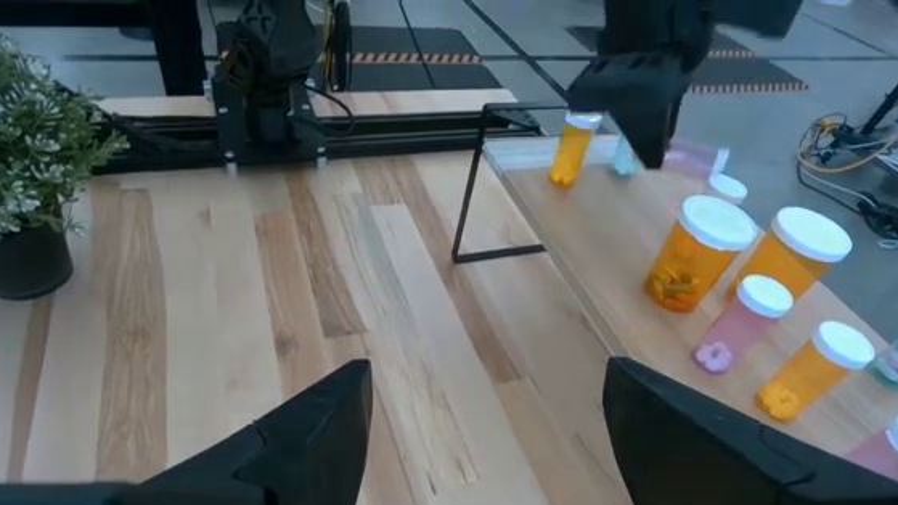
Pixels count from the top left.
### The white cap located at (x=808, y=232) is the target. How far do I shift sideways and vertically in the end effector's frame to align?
right 21.5 centimeters, down 2.1 centimeters

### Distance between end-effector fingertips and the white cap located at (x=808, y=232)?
~30.5 centimeters

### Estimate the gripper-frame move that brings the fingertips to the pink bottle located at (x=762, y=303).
right 15.8 centimeters, down 4.5 centimeters, forward 15.8 centimeters

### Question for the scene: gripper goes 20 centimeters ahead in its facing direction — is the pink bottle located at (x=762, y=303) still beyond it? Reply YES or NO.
NO

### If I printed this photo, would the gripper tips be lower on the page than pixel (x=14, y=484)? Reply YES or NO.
NO

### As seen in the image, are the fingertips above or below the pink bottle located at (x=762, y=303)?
below

